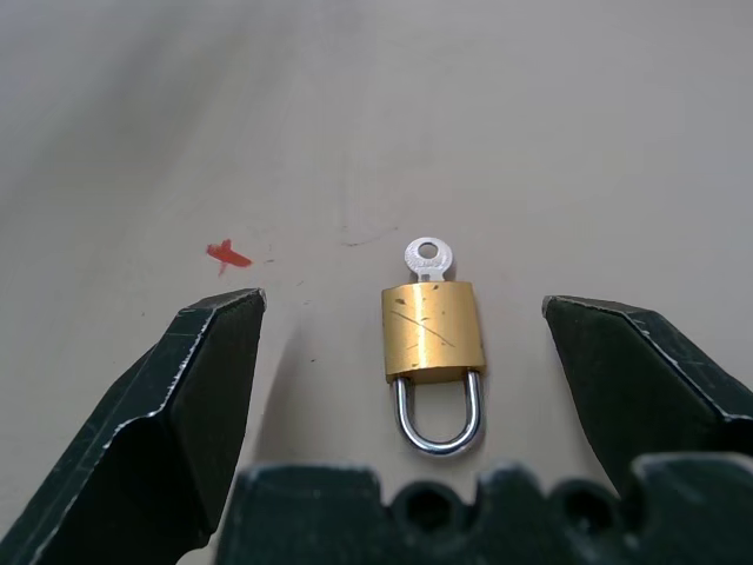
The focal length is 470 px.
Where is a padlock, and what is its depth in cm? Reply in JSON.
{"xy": [430, 318], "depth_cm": 10.6}
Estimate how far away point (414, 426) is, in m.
0.100
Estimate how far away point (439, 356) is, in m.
0.101
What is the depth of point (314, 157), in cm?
14.9
